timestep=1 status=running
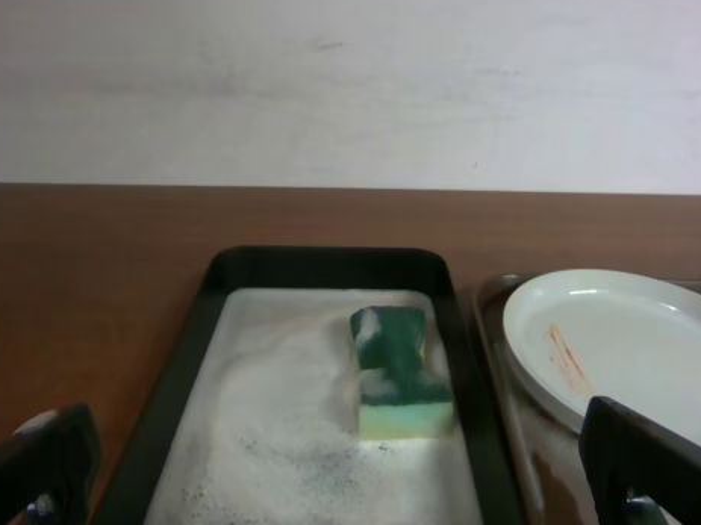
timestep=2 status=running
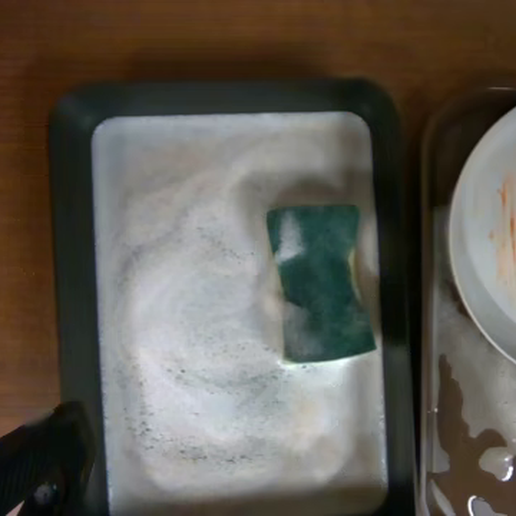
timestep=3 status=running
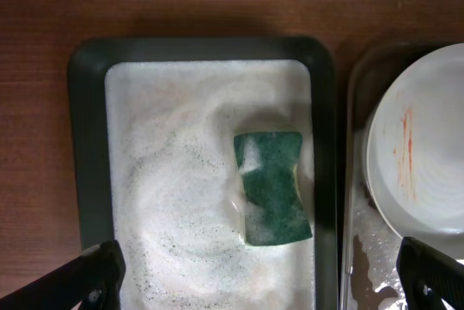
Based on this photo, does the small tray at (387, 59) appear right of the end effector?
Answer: yes
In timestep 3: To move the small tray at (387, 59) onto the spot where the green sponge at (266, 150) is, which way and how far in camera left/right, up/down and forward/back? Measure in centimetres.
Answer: left by 10.8 centimetres, then down by 8.2 centimetres, then back by 3.5 centimetres
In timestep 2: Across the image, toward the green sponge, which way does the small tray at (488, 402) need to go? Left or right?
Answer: left
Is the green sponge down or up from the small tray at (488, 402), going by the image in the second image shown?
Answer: up
